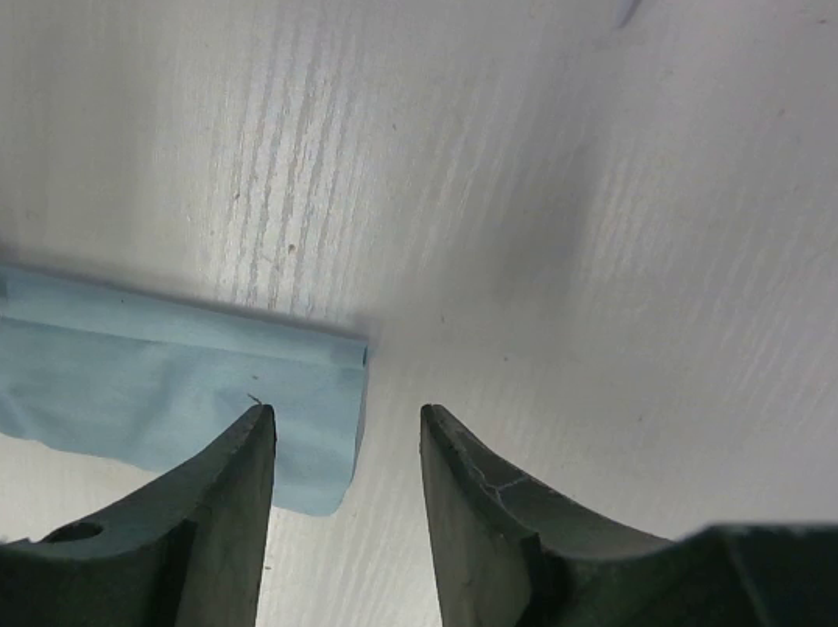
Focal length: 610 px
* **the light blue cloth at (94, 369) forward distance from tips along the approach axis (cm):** 4.0
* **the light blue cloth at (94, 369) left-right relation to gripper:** left
